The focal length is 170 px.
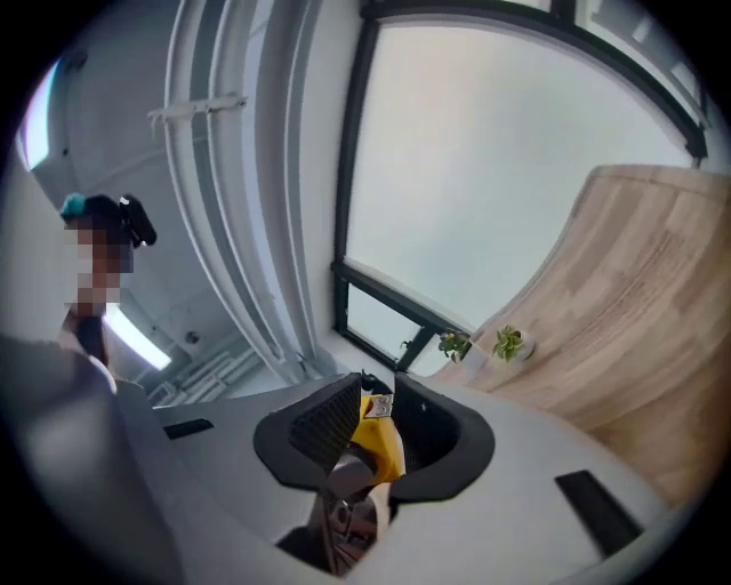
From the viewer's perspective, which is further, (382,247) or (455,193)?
(382,247)

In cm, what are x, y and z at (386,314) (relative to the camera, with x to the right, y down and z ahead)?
(10.0, 19.0, 141.5)

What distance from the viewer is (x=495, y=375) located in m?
0.360

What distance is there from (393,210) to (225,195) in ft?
2.931

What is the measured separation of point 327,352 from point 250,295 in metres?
1.041

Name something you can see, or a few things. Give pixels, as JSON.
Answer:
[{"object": "small metal end hook", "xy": [377, 403]}]

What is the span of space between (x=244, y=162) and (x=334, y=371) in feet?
7.606

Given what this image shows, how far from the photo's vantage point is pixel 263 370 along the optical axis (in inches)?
91.47

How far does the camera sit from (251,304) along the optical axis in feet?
3.963

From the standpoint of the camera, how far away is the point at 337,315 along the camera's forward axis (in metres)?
1.849

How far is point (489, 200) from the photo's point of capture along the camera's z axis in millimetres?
640

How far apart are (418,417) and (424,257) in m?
0.995

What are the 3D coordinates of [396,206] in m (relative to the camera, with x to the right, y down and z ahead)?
(0.126, -0.484, 0.911)

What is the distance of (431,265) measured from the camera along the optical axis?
100.1cm

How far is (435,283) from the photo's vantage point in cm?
104.8

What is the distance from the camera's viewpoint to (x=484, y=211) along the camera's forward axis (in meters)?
0.679

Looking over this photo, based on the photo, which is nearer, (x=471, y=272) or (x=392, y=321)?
(x=471, y=272)

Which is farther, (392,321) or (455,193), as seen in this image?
(392,321)
